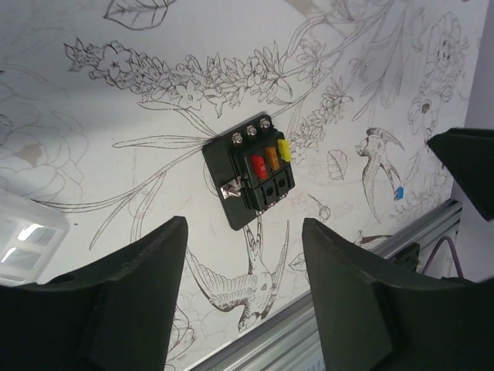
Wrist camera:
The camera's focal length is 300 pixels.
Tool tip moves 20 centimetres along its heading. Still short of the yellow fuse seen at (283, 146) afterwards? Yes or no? No.
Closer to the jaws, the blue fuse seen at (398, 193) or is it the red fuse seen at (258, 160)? The red fuse.
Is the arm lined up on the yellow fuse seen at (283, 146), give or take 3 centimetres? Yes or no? No.
